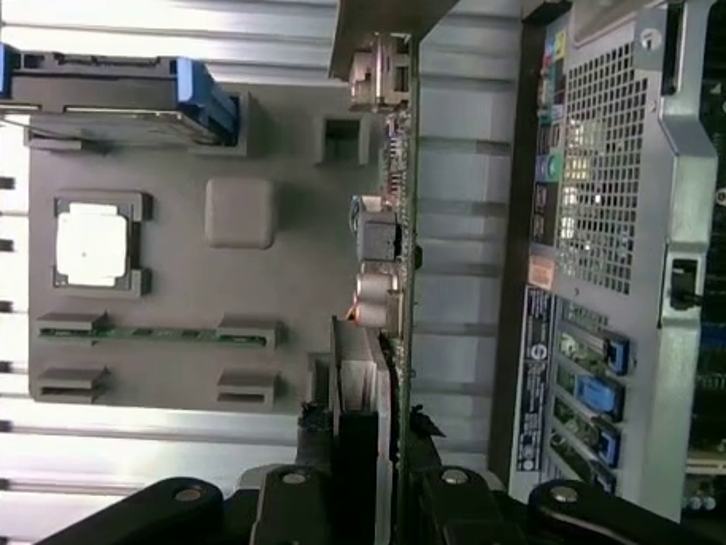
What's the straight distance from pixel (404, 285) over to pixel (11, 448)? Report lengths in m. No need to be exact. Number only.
0.38
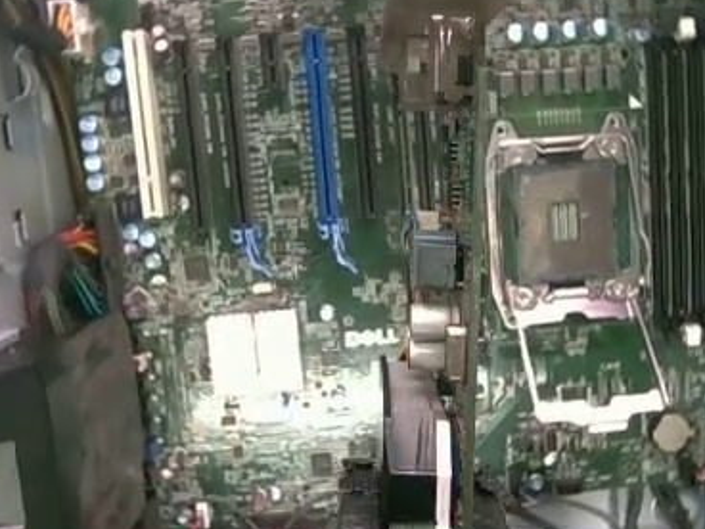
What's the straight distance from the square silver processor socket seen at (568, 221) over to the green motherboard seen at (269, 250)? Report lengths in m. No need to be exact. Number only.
0.15
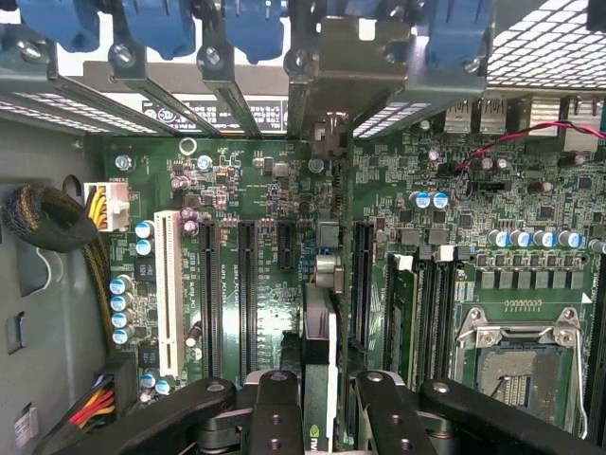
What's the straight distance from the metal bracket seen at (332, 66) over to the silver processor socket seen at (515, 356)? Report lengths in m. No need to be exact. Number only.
0.20
